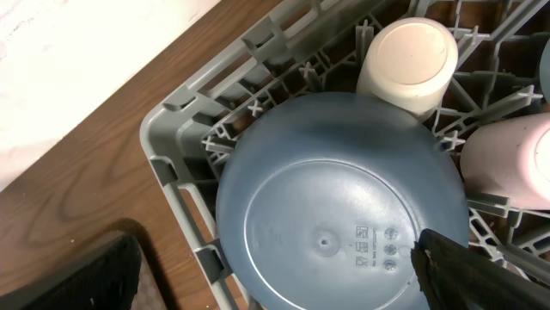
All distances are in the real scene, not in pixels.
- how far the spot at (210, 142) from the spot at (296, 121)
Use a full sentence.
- distance from the spot at (210, 142) to the spot at (296, 121) is roughly 0.152m
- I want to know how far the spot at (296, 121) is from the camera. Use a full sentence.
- The spot at (296, 121) sits 0.191m from the camera.
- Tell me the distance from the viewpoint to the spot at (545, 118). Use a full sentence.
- The spot at (545, 118) appears at a camera distance of 0.164m.
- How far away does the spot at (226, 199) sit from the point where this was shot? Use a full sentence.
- The depth of the spot at (226, 199) is 0.212m.
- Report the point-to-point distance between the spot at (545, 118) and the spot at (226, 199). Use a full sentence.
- The Euclidean distance from the spot at (545, 118) to the spot at (226, 199) measures 0.210m.
